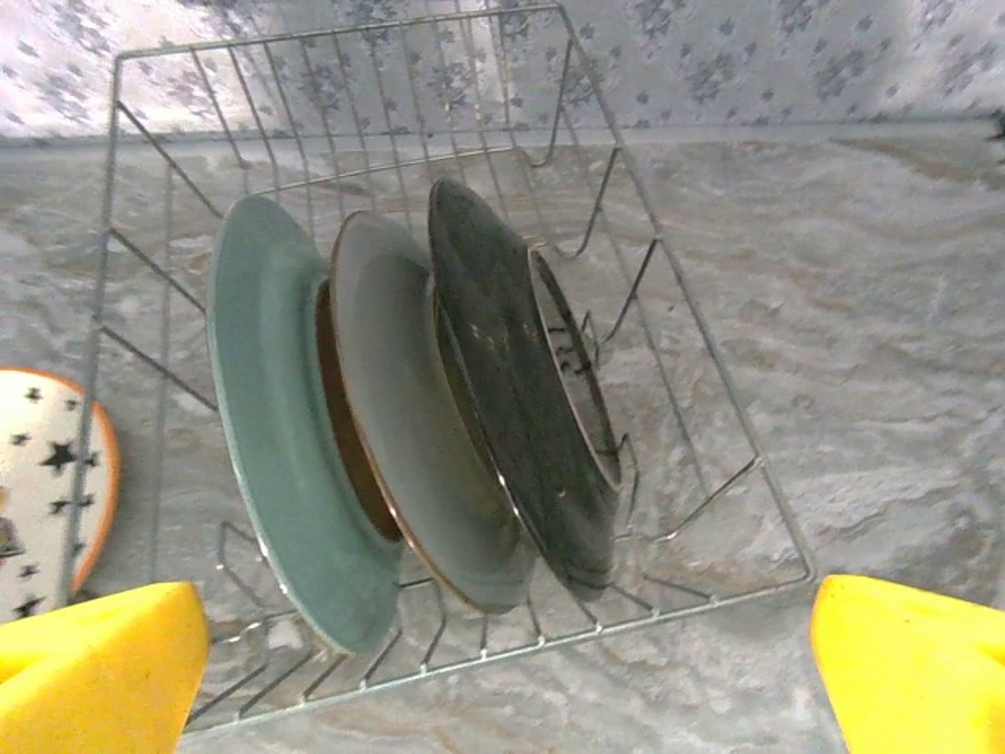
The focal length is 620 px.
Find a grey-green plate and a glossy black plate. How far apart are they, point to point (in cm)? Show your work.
Grey-green plate: at (401, 424), depth ≈ 23.4 cm
Glossy black plate: at (509, 409), depth ≈ 23.3 cm
Difference across the image ≈ 4.2 cm
Depth difference = 23.4 − 23.3 = 0.1 cm
Straight-line distance = √(difference across the image² + depth difference²) = √(4.2² + 0.1²) = 4.2 cm
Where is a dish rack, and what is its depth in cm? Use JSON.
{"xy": [339, 32], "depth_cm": 48.9}
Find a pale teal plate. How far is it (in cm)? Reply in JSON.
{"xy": [275, 424], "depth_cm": 21.9}
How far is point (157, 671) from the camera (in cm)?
8.3
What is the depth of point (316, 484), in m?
0.23
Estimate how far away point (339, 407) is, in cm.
23.9
